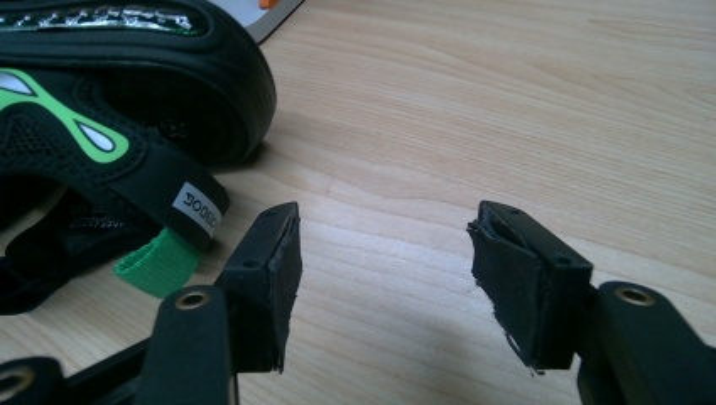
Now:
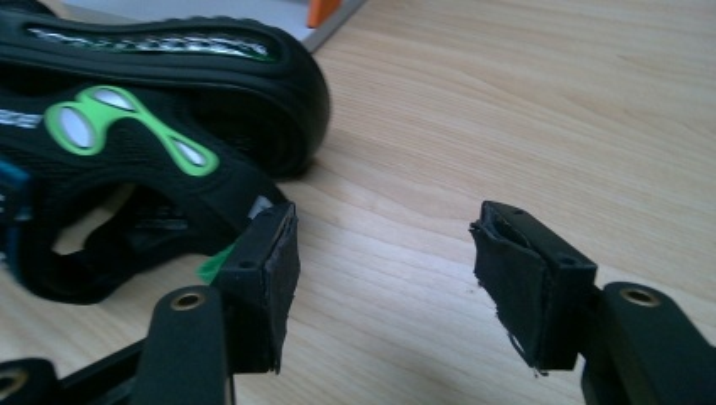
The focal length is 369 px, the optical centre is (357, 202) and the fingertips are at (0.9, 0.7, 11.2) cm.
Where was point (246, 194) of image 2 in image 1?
[167, 181]
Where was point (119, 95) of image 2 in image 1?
[16, 78]
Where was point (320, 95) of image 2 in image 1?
[258, 72]
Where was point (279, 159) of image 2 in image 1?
[221, 145]
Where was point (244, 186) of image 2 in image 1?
[162, 172]
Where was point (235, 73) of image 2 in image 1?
[153, 49]
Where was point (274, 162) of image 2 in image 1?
[216, 149]
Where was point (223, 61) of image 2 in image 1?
[138, 36]
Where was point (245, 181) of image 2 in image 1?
[165, 166]
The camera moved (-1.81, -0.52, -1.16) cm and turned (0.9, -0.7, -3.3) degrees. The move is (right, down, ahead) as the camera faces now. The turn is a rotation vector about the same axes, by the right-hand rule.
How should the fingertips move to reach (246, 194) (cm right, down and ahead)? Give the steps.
In image 1: (167, 181)
Lens distortion: small
Corrected for the turn = (167, 181) rotated by (-0.9, 0.7, 3.3) degrees = (174, 176)
Disparity in x = 174 - 246 = -72 px
Pixels from centre = 174 - 357 = -183 px
Depth = (focal length * move right - pixels from centre * move ahead) / disparity = (369 * (-1.81) - (-183) * (-1.16)) / (-72) = (-667.89 - 212.28) / (-72) = -880.17 / (-72) = 12.2 cm
Right of the camera = (x - centre x) * depth / focal length = (246 - 357) * 12.2 / 369 = -3.7 cm
Down from the camera = (y - centre y) * depth / focal length = (194 - 202) * 12.2 / 369 = -0.3 cm
From the fingertips = (right, down, depth) - fingertips = (-3.7, -0.3, 12.2) - (0.9, 0.7, 11.2) = (-4.6, -1.0, 1.0) cm
If I closed now, would that point be between the fingertips? maybe
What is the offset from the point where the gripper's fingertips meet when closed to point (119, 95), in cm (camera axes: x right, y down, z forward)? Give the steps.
In image 1: (16, 78)
Lens distortion: small
Corrected for the turn = (16, 78) rotated by (-0.9, 0.7, 3.3) degrees = (33, 67)
Disparity in x = 33 - 119 = -86 px
Pixels from centre = 33 - 357 = -324 px
Depth = (focal length * move right - pixels from centre * move ahead) / disparity = (369 * (-1.81) - (-324) * (-1.16)) / (-86) = (-667.89 - 375.84) / (-86) = -1043.73 / (-86) = 12.1 cm
Right of the camera = (x - centre x) * depth / focal length = (119 - 357) * 12.1 / 369 = -7.8 cm
Down from the camera = (y - centre y) * depth / focal length = (95 - 202) * 12.1 / 369 = -3.5 cm
From the fingertips = (right, down, depth) - fingertips = (-7.8, -3.5, 12.1) - (0.9, 0.7, 11.2) = (-8.7, -4.2, 0.9) cm
If I closed now, would that point be between the fingertips? no
